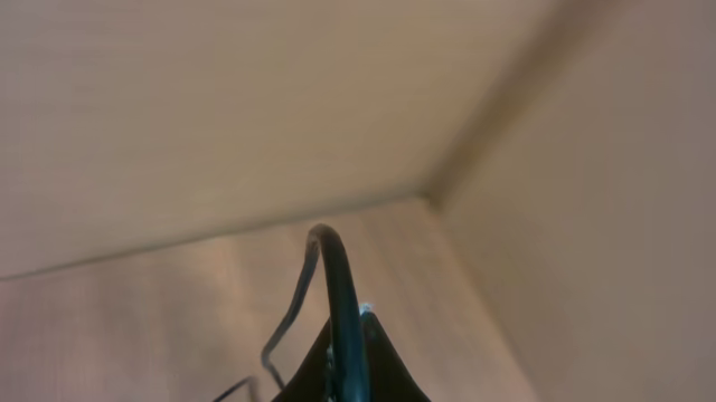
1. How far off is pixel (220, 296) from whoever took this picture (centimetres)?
approximately 51.8 cm
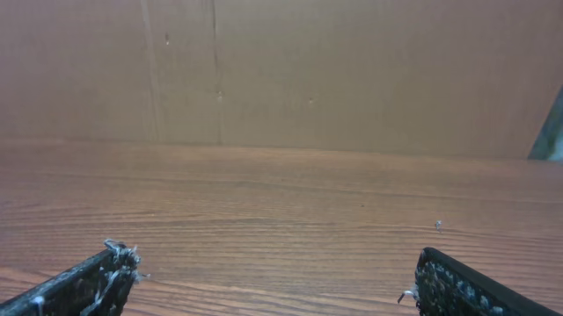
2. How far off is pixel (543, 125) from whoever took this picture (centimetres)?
approximately 57.8 cm
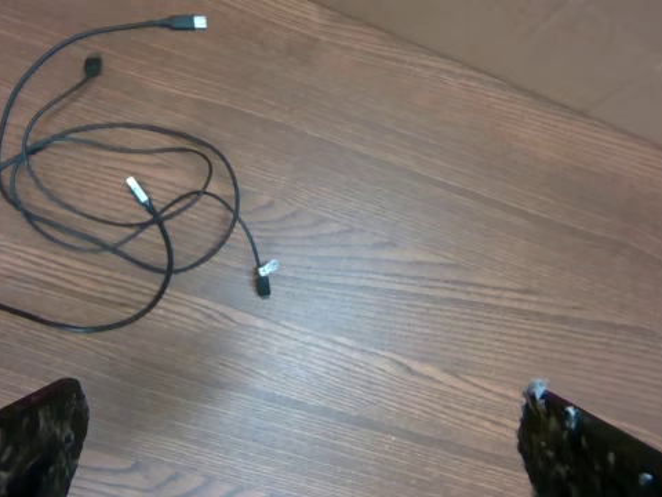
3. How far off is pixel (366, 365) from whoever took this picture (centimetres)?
approximately 48.0 cm
